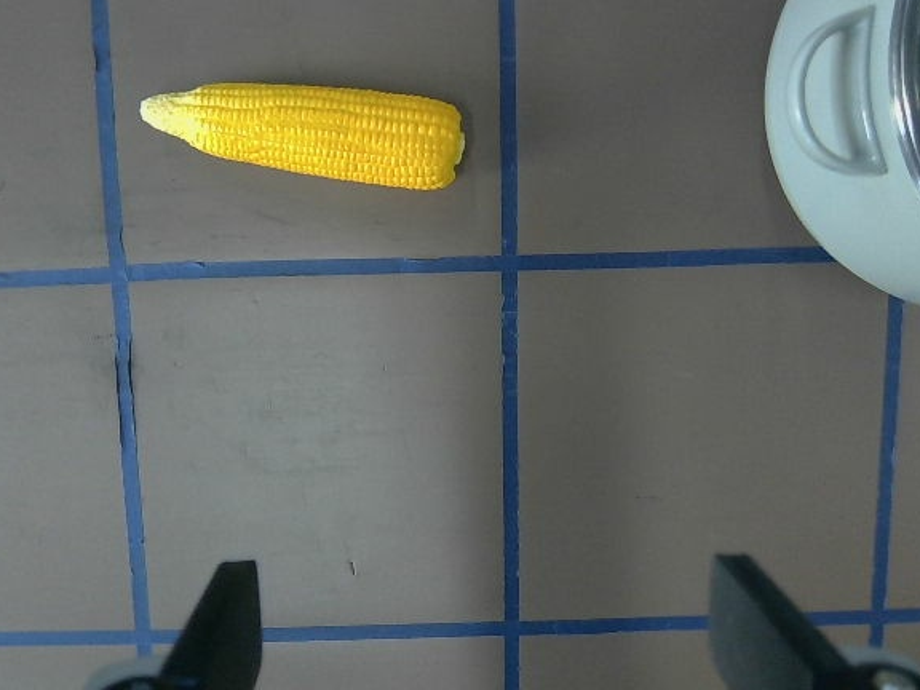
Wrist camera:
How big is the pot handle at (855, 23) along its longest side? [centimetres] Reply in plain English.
The object referred to as the pot handle at (855, 23) is roughly 6.5cm long.
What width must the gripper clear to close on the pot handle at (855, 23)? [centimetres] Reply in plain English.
The true width of the pot handle at (855, 23) is 3.4cm.
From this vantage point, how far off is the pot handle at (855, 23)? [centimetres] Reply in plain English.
Seen from the camera, the pot handle at (855, 23) lies at a depth of 32.4cm.
